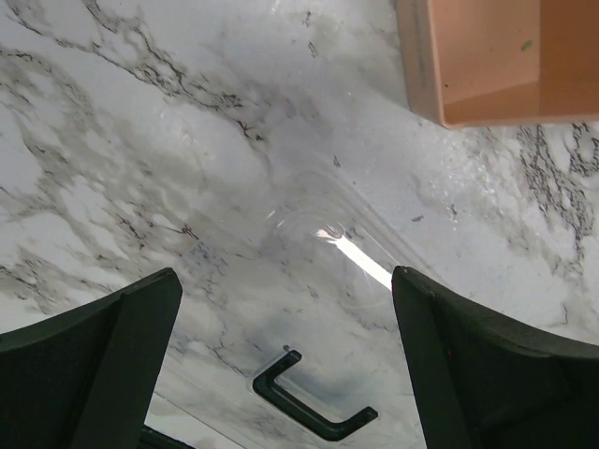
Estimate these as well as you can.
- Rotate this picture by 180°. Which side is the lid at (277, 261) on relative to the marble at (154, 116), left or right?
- Left.
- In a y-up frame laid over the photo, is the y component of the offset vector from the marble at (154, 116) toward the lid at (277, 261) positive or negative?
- Negative.
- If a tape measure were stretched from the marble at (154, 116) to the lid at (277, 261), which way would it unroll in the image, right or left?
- Right.
